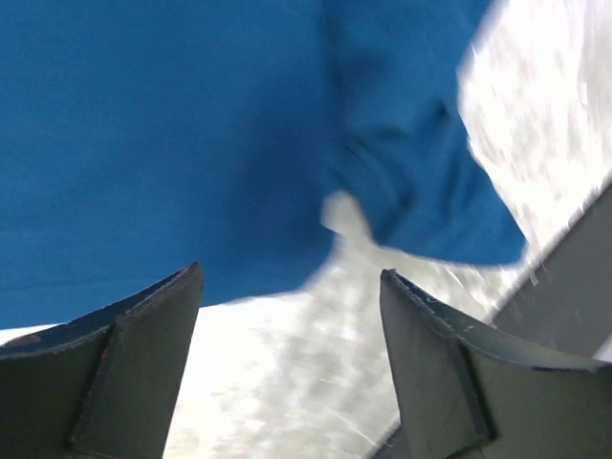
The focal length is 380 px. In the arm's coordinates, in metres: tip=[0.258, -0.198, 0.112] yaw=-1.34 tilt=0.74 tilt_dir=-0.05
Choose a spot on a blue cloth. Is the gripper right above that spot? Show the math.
Blue cloth: at (177, 133)
Spot straight below the gripper: (259, 232)
Gap right in the image ≈ -0.048 m
Gap up in the image ≈ 0.062 m
Image right, in the arm's axes = (cos(yaw), sin(yaw)) = (cos(-1.34), sin(-1.34)) = (0.229, -0.973)
Image up, in the arm's axes = (-sin(yaw), cos(yaw)) = (0.973, 0.229)
Move = gap right × image right + gap up × image up = -0.048 × (0.229, -0.973) + 0.062 × (0.973, 0.229) = (0.049, 0.061) m
New position = tip + move = (0.258, -0.198) + (0.049, 0.061) = (0.307, -0.137) m
Distance to move = √(0.049² + 0.061²) = 0.078 m
Lined up (within 0.02 m)? 0.078 ≥ 0.02, so no
